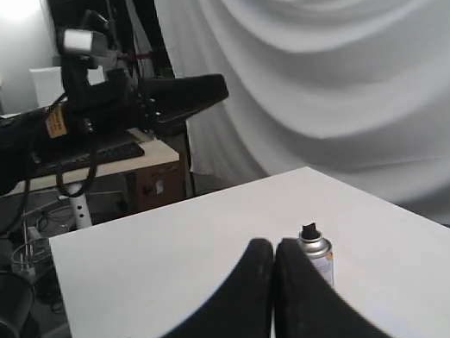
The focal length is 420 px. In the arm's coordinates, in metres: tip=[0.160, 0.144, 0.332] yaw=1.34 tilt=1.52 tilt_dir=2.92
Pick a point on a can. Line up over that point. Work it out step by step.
Can: pixel (315, 246)
Going straight down, the gripper lands: below the picture
Offset right in the picture ≈ 0.045 m
Offset up in the picture ≈ 0.369 m
Picture right, in the arm's axes = (cos(yaw), sin(yaw)) = (cos(1.34), sin(1.34)) = (0.229, 0.973)
Picture up, in the arm's axes = (-sin(yaw), cos(yaw)) = (-0.973, 0.229)
Move = offset right · picture right + offset up · picture up = 0.045 · (0.229, 0.973) + 0.369 · (-0.973, 0.229) = (-0.349, 0.128) m
Goal = tip + move = (0.160, 0.144) + (-0.349, 0.128) = (-0.189, 0.272) m
Length of the move = √((-0.349)² + 0.128²) = 0.372 m
Already lined up (within 0.02 m)? 0.372 ≥ 0.02, so no
